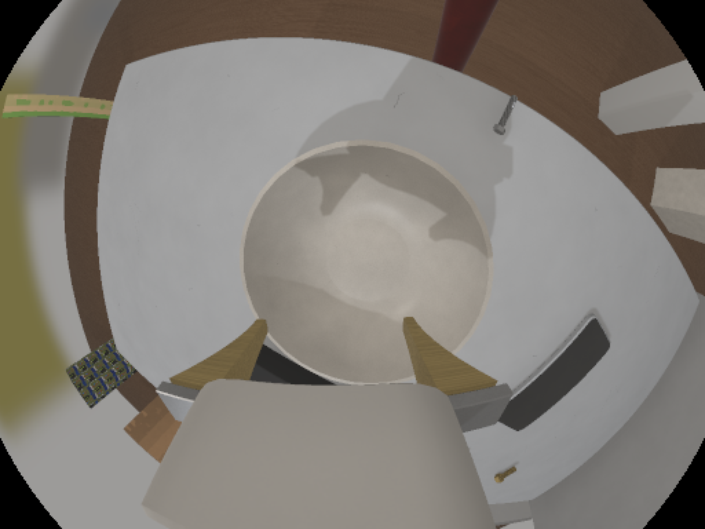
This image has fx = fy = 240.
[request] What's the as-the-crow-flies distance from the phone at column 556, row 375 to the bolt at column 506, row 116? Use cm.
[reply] 23.5 centimetres
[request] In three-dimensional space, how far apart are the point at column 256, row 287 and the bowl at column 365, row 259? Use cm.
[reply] 7.7 centimetres
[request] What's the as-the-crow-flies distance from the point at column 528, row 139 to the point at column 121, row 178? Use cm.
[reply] 43.6 centimetres
